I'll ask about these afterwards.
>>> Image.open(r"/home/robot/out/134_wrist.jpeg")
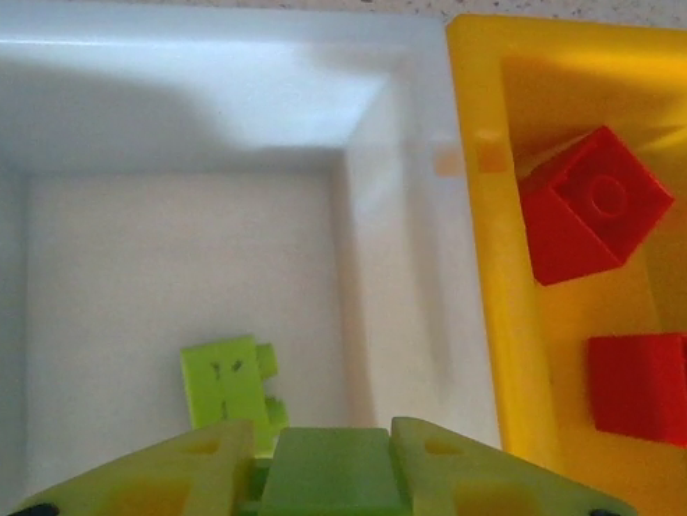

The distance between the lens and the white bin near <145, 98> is 12.6 cm.
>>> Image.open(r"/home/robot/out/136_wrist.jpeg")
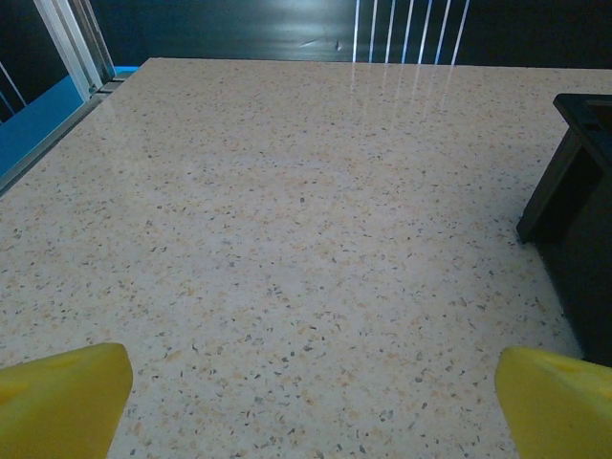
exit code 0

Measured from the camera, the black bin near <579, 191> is 18.0 cm away.
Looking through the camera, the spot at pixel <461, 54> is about 41.2 cm away.
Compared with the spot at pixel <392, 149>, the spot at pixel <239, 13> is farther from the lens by 11.3 cm.
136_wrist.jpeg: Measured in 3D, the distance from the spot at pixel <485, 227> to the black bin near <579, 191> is 6.2 cm.
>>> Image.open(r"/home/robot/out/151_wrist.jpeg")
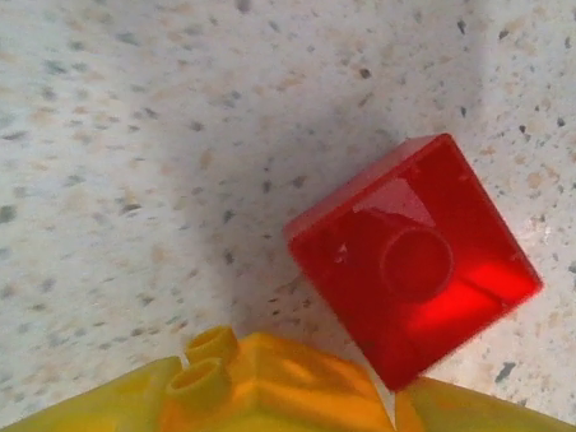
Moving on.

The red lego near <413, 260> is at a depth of 8.2 cm.
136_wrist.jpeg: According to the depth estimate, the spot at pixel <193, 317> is 19.6 cm from the camera.
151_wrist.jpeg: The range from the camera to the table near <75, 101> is 9.6 cm.
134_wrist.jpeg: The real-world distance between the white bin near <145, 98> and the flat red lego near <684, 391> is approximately 16.4 cm.
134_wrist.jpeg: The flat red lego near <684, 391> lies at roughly 15.6 cm from the camera.
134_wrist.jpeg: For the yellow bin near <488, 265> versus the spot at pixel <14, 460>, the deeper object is the spot at pixel <14, 460>.
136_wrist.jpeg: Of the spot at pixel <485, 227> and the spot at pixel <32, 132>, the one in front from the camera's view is the spot at pixel <485, 227>.
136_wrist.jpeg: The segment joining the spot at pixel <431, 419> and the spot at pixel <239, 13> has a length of 43.1 cm.
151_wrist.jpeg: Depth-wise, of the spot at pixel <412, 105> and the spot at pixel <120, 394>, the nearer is the spot at pixel <120, 394>.
